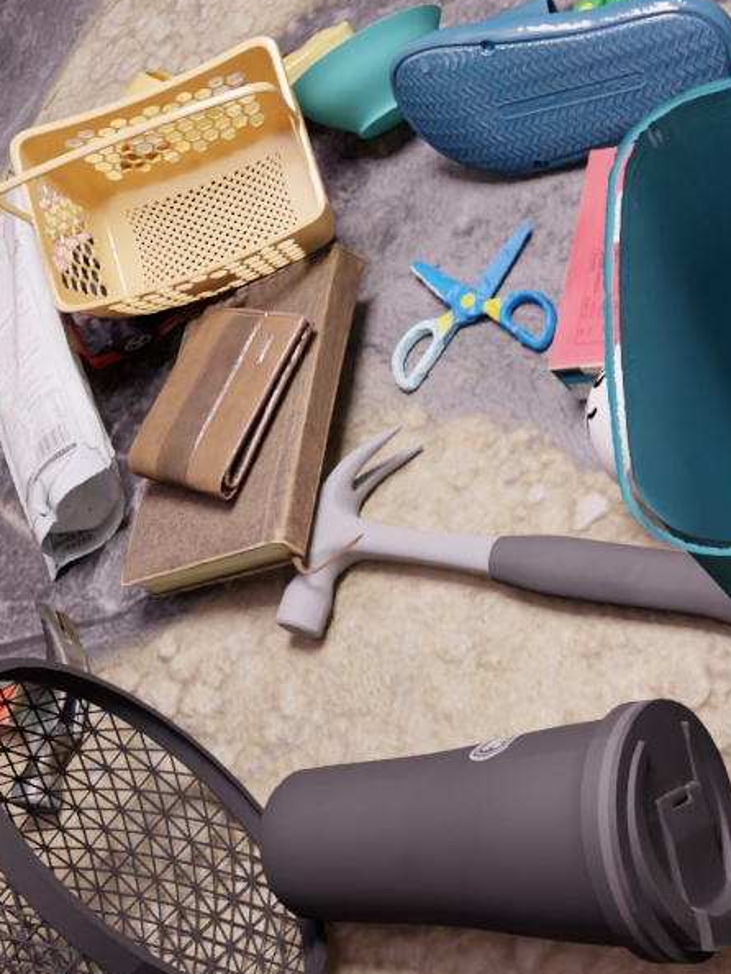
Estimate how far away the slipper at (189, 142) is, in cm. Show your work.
Edges: (7, 186), (326, 188)
Physical size across the view ≈ 22.8 cm
Size in pixels = √((326 − 7)² + (188 − 186)²) = 319 px
Focal length ≈ 1500 px
Depth = focal length × physical size / size in pixels = 1500 × 22.8 / 319 = 107.2 cm
